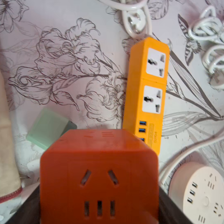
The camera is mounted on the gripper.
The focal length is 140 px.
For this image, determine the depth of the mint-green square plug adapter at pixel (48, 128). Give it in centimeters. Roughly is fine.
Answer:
17 cm
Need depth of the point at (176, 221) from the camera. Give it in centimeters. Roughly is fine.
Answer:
6 cm
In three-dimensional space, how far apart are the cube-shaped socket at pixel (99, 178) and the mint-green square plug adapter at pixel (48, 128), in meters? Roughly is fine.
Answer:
0.12 m
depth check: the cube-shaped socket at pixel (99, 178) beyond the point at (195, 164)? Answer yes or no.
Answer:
no
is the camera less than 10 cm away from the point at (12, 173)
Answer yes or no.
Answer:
no
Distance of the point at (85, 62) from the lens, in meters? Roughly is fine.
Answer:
0.20 m
